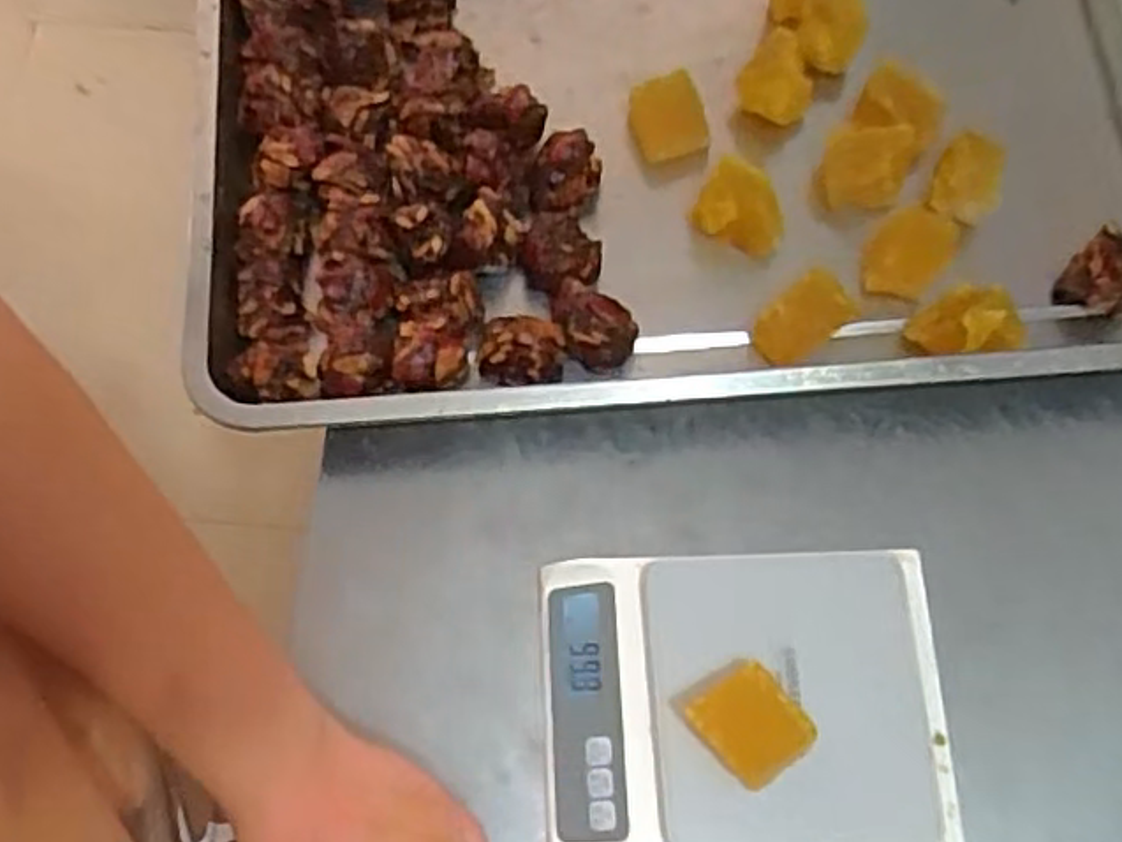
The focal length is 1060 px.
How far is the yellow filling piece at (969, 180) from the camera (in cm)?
59.2
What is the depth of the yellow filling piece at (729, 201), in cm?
60.3
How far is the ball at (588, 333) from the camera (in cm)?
58.2
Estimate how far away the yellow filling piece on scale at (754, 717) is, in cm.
48.1
